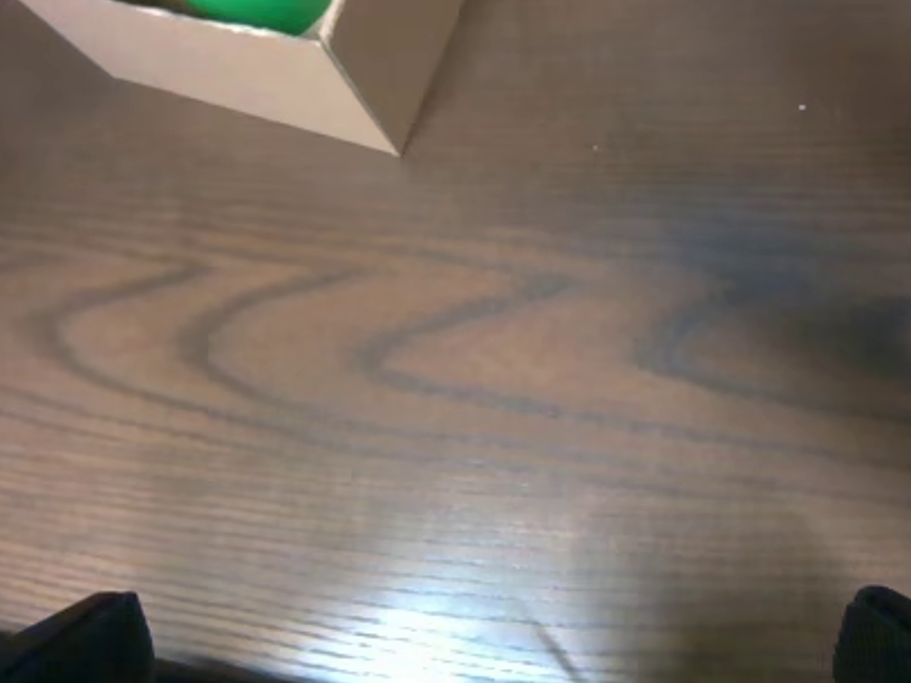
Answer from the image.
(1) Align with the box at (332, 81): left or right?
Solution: Left
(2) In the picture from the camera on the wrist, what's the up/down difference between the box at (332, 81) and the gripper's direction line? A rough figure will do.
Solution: Up 2 inches
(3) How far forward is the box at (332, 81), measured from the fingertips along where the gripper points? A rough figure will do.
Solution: Approximately 10 inches
